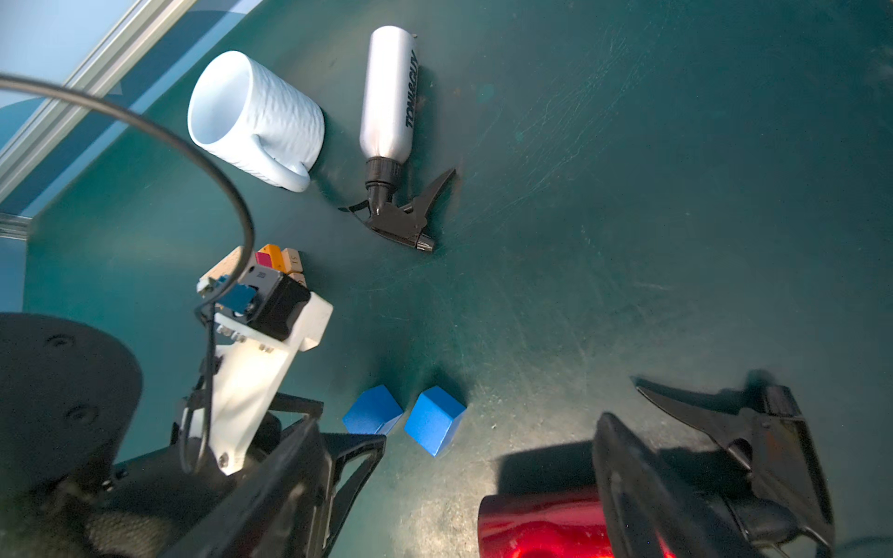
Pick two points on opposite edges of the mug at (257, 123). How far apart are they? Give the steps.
True size ~ 9.1 cm
Edge pixels: (235, 166), (281, 79)
Size in pixels = sqrt((281 - 235)**2 + (166 - 79)**2) = 98 px
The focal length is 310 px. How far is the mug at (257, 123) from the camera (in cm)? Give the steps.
Depth = focal length * true size / size in pixels = 310 * 9.1 / 98 = 28.8 cm
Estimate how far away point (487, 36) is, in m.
0.292
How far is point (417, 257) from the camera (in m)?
0.283
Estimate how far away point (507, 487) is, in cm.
22.6
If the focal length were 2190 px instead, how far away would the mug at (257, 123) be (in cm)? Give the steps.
Depth = focal length * true size / size in pixels = 2190 * 9.1 / 98 = 203.4 cm
